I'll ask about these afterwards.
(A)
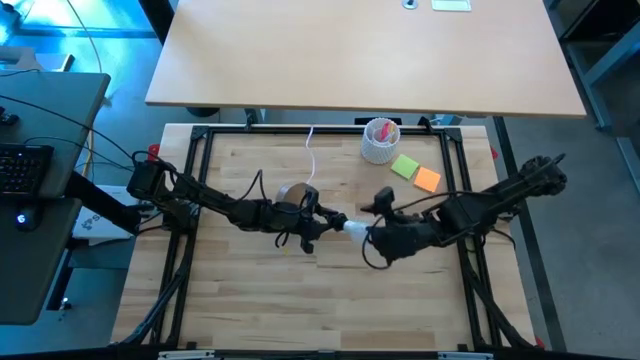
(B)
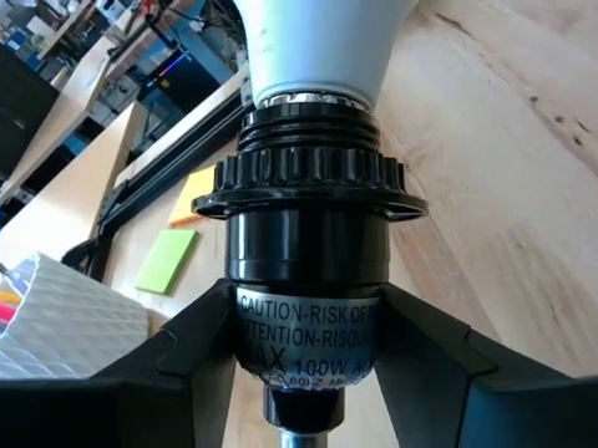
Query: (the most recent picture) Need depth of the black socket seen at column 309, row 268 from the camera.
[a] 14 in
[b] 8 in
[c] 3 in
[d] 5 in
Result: c
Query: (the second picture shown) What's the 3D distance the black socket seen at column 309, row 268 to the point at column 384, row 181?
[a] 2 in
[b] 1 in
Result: b
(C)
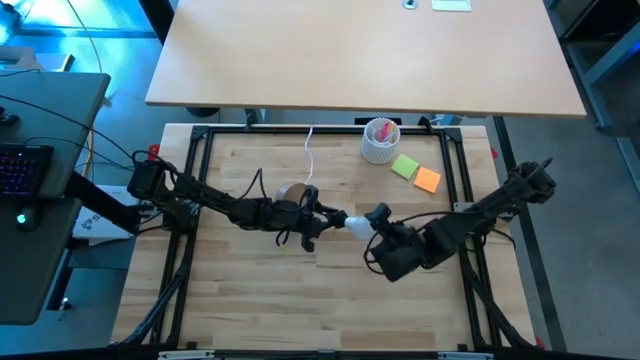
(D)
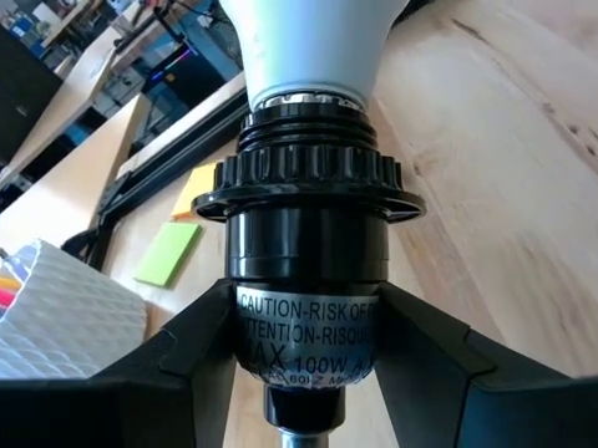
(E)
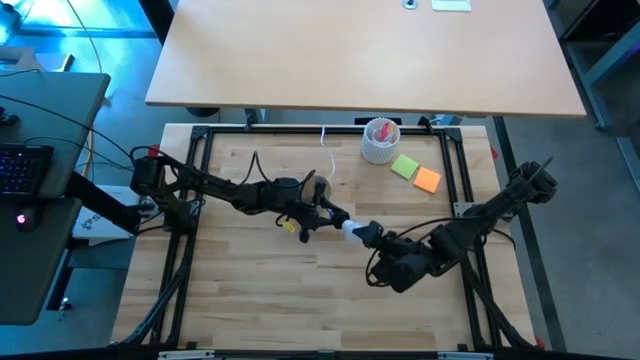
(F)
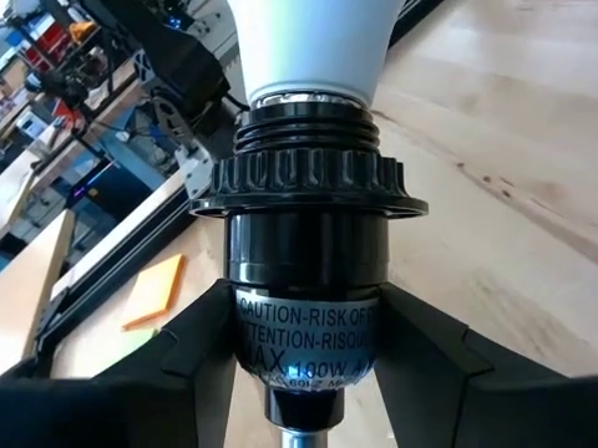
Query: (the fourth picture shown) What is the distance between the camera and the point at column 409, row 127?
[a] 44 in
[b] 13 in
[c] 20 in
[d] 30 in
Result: b
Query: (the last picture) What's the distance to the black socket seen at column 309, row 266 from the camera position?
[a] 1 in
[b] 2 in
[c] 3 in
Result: c
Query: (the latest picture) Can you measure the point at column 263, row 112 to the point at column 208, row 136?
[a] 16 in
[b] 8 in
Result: a
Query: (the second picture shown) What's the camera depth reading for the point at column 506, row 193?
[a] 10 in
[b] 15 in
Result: a
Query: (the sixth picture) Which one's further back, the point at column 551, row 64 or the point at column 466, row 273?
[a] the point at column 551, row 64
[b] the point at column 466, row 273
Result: a
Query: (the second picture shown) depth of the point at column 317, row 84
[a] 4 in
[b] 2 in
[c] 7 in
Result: a
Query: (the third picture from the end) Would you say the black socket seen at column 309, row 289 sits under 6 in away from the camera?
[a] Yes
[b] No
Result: a
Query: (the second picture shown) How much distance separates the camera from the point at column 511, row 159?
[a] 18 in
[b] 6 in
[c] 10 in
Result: c
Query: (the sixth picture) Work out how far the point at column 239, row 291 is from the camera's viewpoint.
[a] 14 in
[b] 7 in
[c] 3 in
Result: c
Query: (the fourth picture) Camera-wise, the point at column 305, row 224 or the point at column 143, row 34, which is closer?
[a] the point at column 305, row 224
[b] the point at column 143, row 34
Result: a
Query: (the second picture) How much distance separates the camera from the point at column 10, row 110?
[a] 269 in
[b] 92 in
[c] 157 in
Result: b
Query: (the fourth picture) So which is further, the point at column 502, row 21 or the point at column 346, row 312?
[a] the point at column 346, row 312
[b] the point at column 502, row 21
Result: b
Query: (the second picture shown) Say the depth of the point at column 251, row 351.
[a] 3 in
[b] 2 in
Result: a
